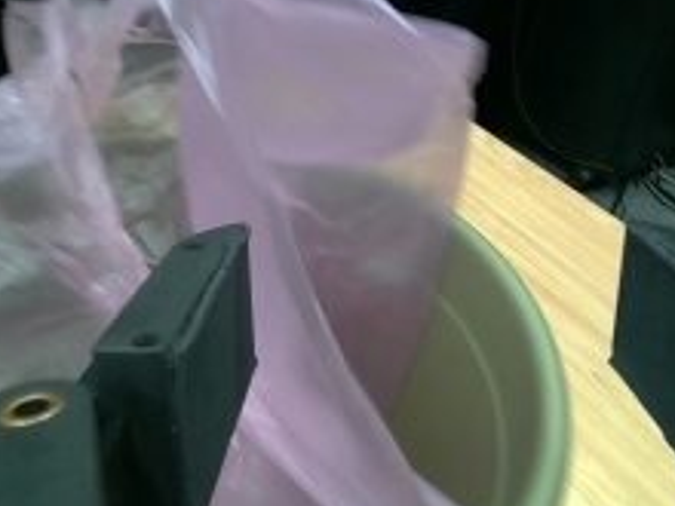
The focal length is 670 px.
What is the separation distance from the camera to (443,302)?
0.813 ft

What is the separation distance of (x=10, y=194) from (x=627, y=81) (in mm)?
1674

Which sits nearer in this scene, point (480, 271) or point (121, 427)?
point (121, 427)

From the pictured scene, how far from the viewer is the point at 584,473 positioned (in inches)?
15.60

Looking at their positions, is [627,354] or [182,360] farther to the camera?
[627,354]

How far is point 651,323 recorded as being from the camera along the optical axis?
0.090 meters

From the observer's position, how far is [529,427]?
0.597 ft

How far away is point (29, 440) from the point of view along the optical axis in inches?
2.48

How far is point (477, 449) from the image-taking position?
0.708 feet

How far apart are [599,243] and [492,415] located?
1.374 feet

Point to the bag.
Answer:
(345,142)

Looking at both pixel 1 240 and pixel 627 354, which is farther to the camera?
pixel 1 240

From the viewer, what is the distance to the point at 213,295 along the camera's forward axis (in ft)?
0.270

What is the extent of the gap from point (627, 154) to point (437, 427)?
1.725 meters

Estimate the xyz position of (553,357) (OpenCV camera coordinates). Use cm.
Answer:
(6.3, 3.0, 19.2)

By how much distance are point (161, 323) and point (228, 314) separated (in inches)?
0.57

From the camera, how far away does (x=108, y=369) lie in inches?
2.77

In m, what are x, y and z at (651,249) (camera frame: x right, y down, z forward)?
(0.043, 0.000, 0.088)
